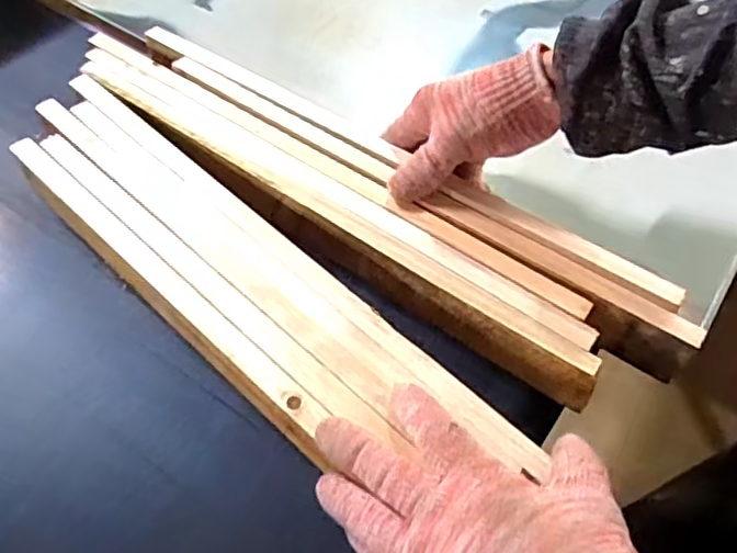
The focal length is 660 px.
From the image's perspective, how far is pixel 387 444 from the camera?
1.231ft

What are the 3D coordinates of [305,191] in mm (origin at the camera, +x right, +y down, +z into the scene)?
(-48, -64, 498)

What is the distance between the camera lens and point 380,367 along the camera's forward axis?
411mm

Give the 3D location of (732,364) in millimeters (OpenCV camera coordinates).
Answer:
(777, 189, 1411)

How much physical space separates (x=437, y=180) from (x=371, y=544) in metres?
0.25

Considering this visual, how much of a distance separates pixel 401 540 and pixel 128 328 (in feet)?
0.85

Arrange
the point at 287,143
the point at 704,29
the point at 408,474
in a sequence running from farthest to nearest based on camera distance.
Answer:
the point at 287,143, the point at 704,29, the point at 408,474

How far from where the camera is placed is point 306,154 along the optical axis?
52.0 cm

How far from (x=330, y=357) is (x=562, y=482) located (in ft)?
0.51

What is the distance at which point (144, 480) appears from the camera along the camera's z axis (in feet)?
1.41

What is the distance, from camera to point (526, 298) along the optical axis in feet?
1.45

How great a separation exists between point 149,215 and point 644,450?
1.24 m

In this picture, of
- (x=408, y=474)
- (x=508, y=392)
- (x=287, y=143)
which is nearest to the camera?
(x=408, y=474)

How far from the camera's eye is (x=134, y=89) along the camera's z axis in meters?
0.57

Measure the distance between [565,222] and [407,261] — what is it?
0.72 m

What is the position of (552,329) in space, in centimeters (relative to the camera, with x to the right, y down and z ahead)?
(11.9, 3.4, 42.7)

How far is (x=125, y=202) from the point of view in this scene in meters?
0.49

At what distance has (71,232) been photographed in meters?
0.53

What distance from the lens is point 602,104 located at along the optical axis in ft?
1.38

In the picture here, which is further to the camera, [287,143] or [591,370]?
[287,143]

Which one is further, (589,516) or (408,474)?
(408,474)

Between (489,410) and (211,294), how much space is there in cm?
19.7

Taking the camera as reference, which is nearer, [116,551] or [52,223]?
[116,551]
